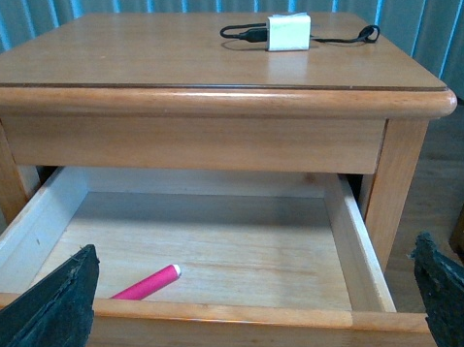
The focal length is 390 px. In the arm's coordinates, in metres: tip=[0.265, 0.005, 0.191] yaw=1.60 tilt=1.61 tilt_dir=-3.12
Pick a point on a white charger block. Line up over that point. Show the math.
White charger block: pixel (288, 31)
Where the gripper would land: below the picture
Error right in the picture ~ 0.073 m
Error up in the picture ~ 0.388 m
Picture right, in the arm's axes = (cos(yaw), sin(yaw)) = (cos(1.60), sin(1.60)) = (-0.029, 1.000)
Picture up, in the arm's axes = (-sin(yaw), cos(yaw)) = (-1.000, -0.029)
Move = error right * picture right + error up * picture up = 0.073 * (-0.029, 1.000) + 0.388 * (-1.000, -0.029) = (-0.390, 0.062) m
Target = tip + move = (0.265, 0.005) + (-0.390, 0.062) = (-0.125, 0.067) m
Distance to move = sqrt((-0.390)**2 + 0.062**2) = 0.395 m
Lined up before the move (within 0.02 m)? 0.395 >= 0.02, so no
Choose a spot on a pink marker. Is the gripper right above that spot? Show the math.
Pink marker: pixel (148, 281)
Where the gripper would land: below the picture
Error right in the picture ~ -0.088 m
Error up in the picture ~ 0.222 m
Picture right, in the arm's axes = (cos(yaw), sin(yaw)) = (cos(1.60), sin(1.60)) = (-0.029, 1.000)
Picture up, in the arm's axes = (-sin(yaw), cos(yaw)) = (-1.000, -0.029)
Move = error right * picture right + error up * picture up = -0.088 * (-0.029, 1.000) + 0.222 * (-1.000, -0.029) = (-0.219, -0.094) m
Target = tip + move = (0.265, 0.005) + (-0.219, -0.094) = (0.046, -0.089) m
Distance to move = sqrt((-0.219)**2 + (-0.094)**2) = 0.238 m
Lined up (within 0.02 m)? 0.238 >= 0.02, so no
